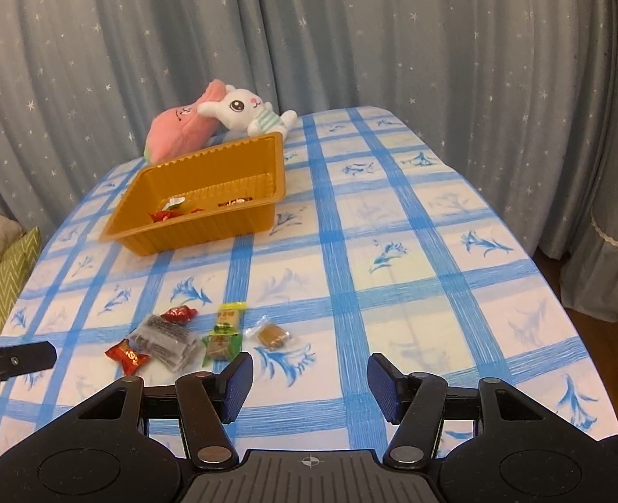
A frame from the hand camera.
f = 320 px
the small red candy seen at (178, 314) distance from lens:
31.4 centimetres.
camera-to-red packet seen at (128, 354) distance:
28.9 centimetres.
the pink plush seen at (180, 124) depth:
62.2 centimetres.
the pink plush seen at (180, 124) to the small red candy seen at (178, 314) dist:
47.5 centimetres.
larger camera distance the white rabbit plush seen at (245, 109) or the orange tray seen at (136, 188):
The white rabbit plush.
farther from lens, the surface at (100, 81) or the green-yellow packet seen at (226, 331):
The surface at (100, 81).
the surface at (299, 345) depth:
28.9 centimetres.
